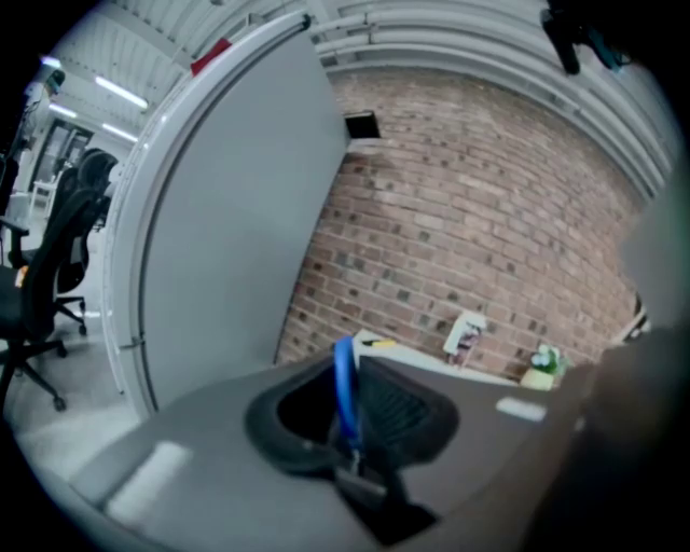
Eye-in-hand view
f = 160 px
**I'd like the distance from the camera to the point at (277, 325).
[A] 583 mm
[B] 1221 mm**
[A]

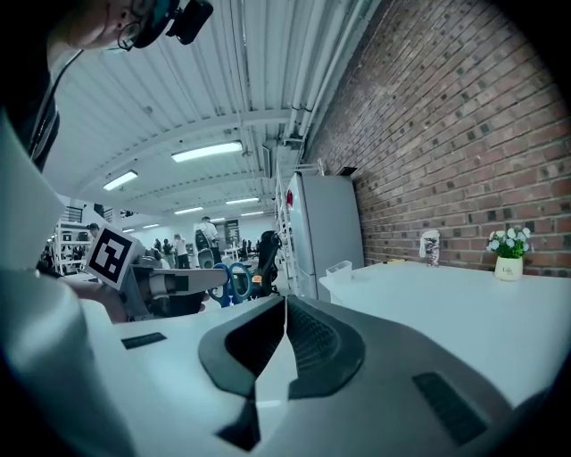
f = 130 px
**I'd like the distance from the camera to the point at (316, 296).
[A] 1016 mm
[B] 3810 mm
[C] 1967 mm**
[A]

